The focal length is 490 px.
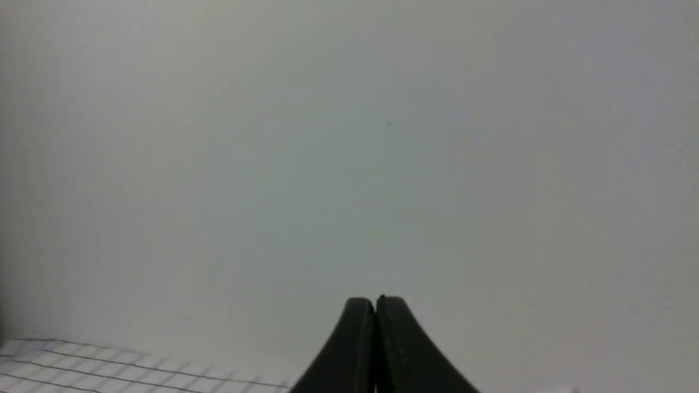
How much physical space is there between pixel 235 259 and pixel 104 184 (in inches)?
9.67

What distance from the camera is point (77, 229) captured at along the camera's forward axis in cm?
81.8

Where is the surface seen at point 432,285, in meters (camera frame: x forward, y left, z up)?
(0.628, -0.092, -0.102)

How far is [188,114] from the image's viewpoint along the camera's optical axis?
68.4cm

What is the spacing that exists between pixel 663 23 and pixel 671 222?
0.656 feet

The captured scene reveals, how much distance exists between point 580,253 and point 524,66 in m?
0.22

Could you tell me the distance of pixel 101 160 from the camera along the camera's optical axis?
0.76 m

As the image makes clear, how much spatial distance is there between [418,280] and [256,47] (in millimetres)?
358

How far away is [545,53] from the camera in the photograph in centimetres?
51.4

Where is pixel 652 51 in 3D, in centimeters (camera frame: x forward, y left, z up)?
(48.2, -28.4, 15.0)

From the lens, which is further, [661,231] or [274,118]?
[274,118]

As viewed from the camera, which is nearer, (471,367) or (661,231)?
(661,231)

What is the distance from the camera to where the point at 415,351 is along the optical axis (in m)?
0.09

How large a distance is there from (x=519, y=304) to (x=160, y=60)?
56.5 cm

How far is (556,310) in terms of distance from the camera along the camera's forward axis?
1.917 feet

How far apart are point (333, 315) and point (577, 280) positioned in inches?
12.52

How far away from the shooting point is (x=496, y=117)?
1.795 ft

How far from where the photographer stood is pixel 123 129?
0.73 m

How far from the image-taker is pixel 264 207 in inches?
26.85

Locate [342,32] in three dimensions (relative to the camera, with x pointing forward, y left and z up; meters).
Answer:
(0.581, 0.020, 0.203)
